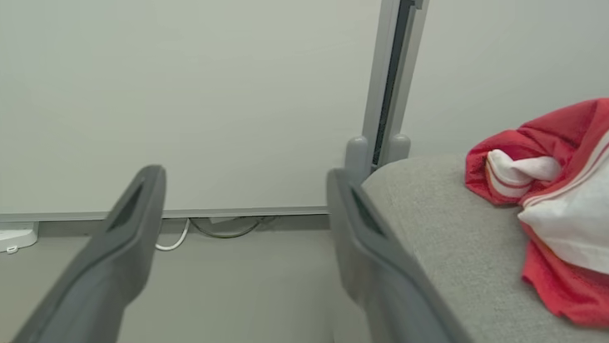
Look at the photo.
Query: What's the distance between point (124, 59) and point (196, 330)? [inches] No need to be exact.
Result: ~18 inches
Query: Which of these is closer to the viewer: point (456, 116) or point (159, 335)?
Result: Point (159, 335)
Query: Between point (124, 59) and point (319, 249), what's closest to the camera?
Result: Point (124, 59)
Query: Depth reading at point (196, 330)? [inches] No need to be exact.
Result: ~26 inches
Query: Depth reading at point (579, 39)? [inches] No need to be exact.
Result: ~28 inches
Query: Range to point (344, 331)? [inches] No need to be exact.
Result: ~19 inches
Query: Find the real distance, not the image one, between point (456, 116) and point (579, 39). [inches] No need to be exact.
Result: ~9 inches
